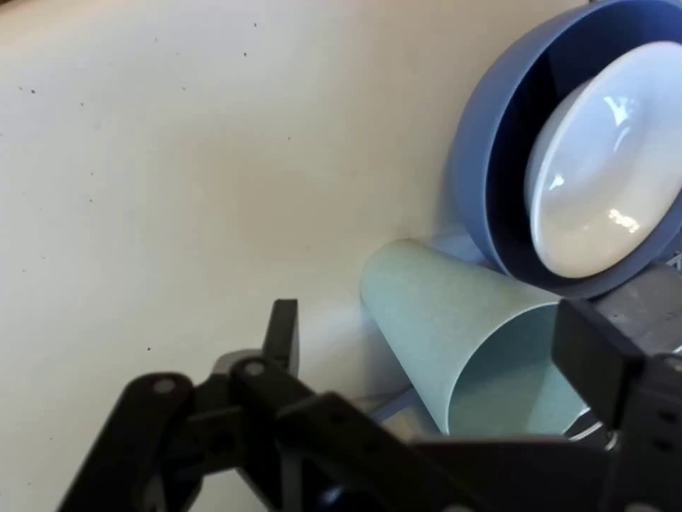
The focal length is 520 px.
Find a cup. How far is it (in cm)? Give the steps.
Location: (428, 305)
Endpoints: (409, 379), (549, 293)
Span in the image = sqrt((549 - 409)^2 + (379 - 293)^2) = 164 px
True span ≈ 7.7 cm
Depth = focal length * true span / span in the image = 520 * 7.7 / 164 = 24.4 cm
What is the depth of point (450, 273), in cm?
26.7
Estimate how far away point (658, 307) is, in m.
0.311
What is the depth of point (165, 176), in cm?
26.3
